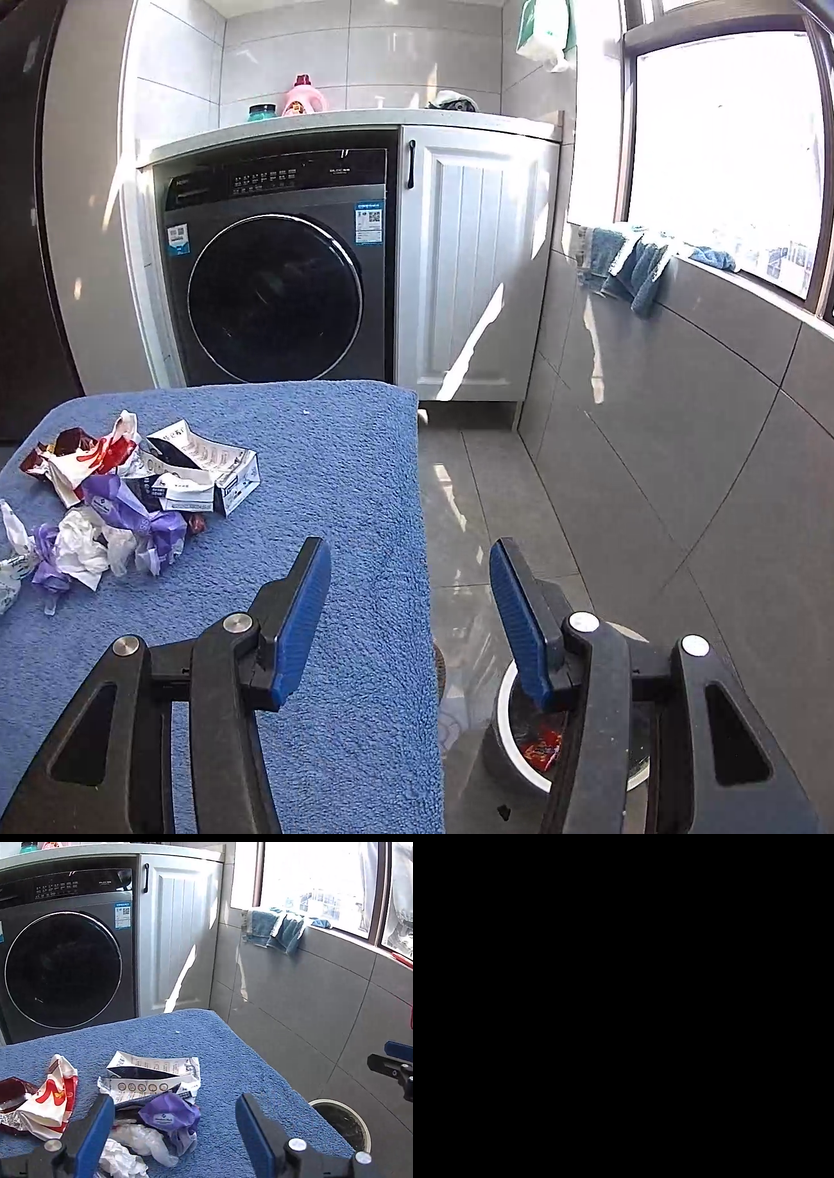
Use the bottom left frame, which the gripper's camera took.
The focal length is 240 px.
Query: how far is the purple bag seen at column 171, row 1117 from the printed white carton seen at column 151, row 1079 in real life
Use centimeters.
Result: 8.1 centimeters
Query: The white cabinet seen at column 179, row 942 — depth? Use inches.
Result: 42.0 inches
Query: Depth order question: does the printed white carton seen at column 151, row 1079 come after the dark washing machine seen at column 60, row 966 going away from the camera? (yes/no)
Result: no
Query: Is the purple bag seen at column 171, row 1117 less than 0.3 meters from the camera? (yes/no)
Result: yes
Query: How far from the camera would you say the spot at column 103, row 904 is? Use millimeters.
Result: 781 millimeters
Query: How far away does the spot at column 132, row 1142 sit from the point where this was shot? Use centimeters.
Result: 22.1 centimeters
